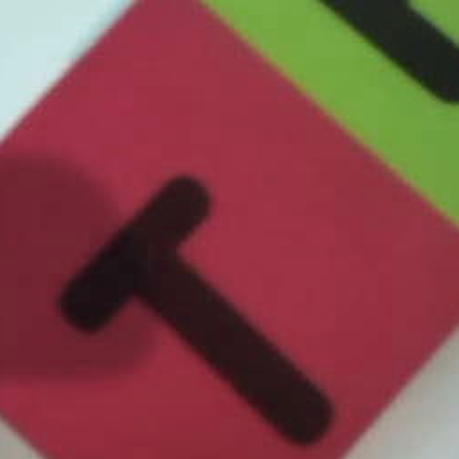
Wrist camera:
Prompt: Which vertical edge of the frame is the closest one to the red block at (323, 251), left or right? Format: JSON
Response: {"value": "right"}

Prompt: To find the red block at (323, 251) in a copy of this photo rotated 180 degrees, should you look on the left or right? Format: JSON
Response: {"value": "left"}

